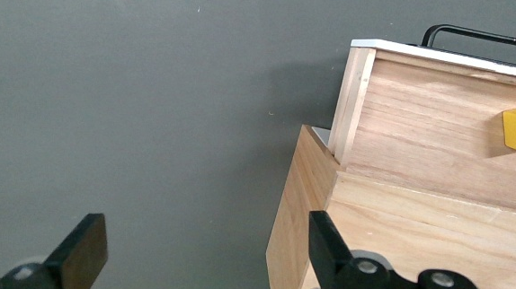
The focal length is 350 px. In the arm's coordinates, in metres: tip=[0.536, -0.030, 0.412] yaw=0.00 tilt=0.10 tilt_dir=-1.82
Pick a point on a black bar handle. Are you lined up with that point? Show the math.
Black bar handle: at (429, 39)
Where the gripper would land: (231, 94)
Offset right in the picture ≈ 0.240 m
Offset up in the picture ≈ 0.086 m
Picture right, in the arm's axes = (cos(yaw), sin(yaw)) = (cos(0.00), sin(0.00)) = (1.000, 0.000)
Picture up, in the arm's axes = (-sin(yaw), cos(yaw)) = (0.000, 1.000)
Move = offset right · picture right + offset up · picture up = 0.240 · (1.000, 0.000) + 0.086 · (0.000, 1.000) = (0.240, 0.086) m
Goal = tip + move = (0.536, -0.030) + (0.240, 0.086) = (0.776, 0.056) m
Distance to move = √(0.240² + 0.086²) = 0.255 m
Lined up (within 0.02 m)? 0.255 ≥ 0.02, so no
